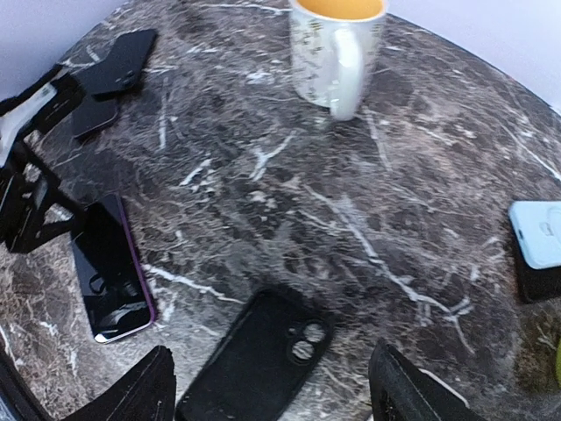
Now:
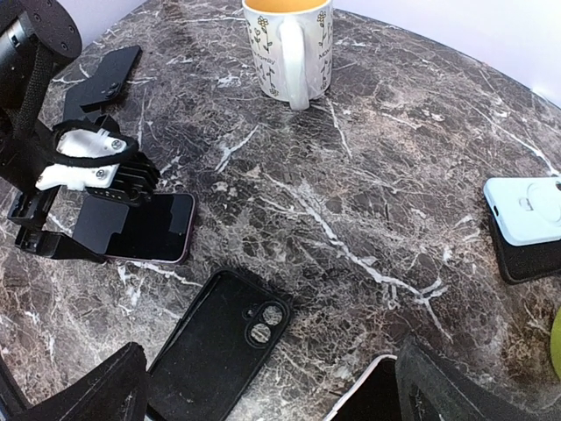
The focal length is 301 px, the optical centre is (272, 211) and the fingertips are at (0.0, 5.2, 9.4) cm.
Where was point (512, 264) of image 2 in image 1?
[529, 285]
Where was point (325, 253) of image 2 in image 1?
[365, 271]
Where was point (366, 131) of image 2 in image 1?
[404, 144]
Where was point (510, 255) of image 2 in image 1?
[529, 277]
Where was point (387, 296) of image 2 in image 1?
[420, 313]
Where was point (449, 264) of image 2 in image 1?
[476, 284]
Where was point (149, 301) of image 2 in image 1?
[183, 317]
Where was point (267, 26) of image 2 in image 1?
[320, 31]
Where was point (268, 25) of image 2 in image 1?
[321, 30]
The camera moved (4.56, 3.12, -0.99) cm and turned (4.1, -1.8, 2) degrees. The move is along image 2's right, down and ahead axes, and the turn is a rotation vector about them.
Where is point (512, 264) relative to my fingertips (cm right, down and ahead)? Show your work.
In image 1: (529, 285)
Lens distortion: too large to triangulate
Depth by eye ≈ 21.2 cm
Right of the camera ≈ 22.0 cm
Down from the camera ≈ 4.9 cm
Offset = (right, down, depth) − fingertips = (22.0, 4.9, 21.2) − (0.0, 5.2, 9.4) = (22.0, -0.3, 11.8) cm
Between the fingers? no
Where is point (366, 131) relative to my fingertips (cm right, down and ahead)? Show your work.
In image 1: (404, 144)
Lens distortion: too large to triangulate
Depth by eye ≈ 30.2 cm
Right of the camera ≈ 10.1 cm
Down from the camera ≈ -8.5 cm
Offset = (right, down, depth) − fingertips = (10.1, -8.5, 30.2) − (0.0, 5.2, 9.4) = (10.1, -13.7, 20.8) cm
Between the fingers? no
